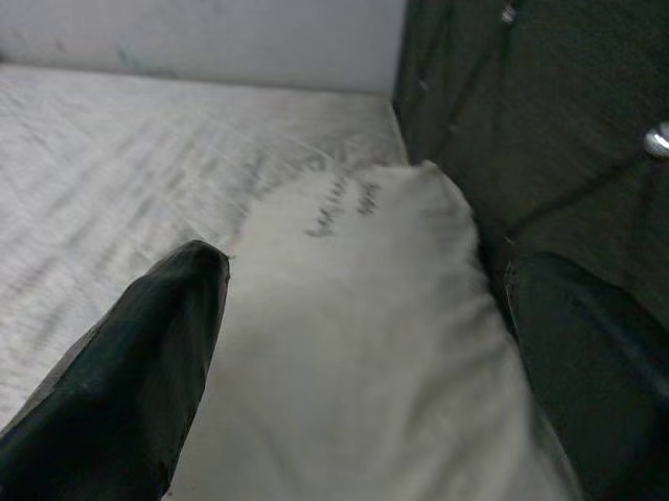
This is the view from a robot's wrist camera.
How far is point (580, 90) from me, looking through this camera? Answer in centimeters.
The camera is separated from point (580, 90) by 32.1 centimetres.

Who's closer to the camera, point (150, 254) or point (185, 164)?
Weighing point (150, 254) against point (185, 164) for camera distance, the nearer is point (150, 254).

I need the depth offset of point (636, 145) relative to point (637, 372), please. Answer in centimeters.
Relative to the camera, point (636, 145) is deeper than point (637, 372) by 19.6 centimetres.

I'm trying to figure out if point (491, 321) or point (540, 450) is closer to the camera. Which?
Of point (491, 321) and point (540, 450), the lower depth value goes to point (540, 450).

How far from point (491, 321) is point (150, 254)? Answer in centimeters.
The straight-line distance between point (150, 254) and point (491, 321) is 51.6 centimetres.

